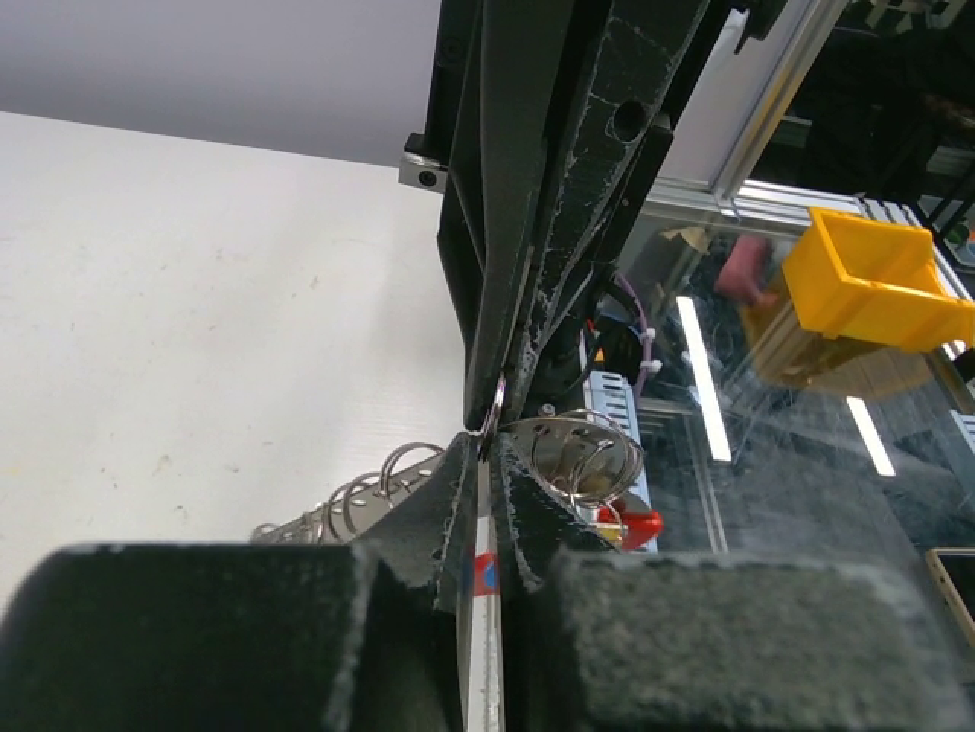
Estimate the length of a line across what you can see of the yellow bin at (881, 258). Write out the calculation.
True size: about 13.2 cm
Opposite edges: (871, 342), (891, 224)
Apparent size = sqrt((891 - 871)^2 + (342 - 224)^2) = 120 px
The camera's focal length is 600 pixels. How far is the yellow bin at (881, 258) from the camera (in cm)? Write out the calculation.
Distance from the camera = focal length * true size / apparent size = 600 * 13.2 / 120 = 66.0 cm
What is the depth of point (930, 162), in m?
1.824
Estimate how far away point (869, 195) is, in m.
1.736
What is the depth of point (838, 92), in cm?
179.1
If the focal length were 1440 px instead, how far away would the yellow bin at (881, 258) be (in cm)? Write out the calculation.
Distance from the camera = focal length * true size / apparent size = 1440 * 13.2 / 120 = 158.4 cm
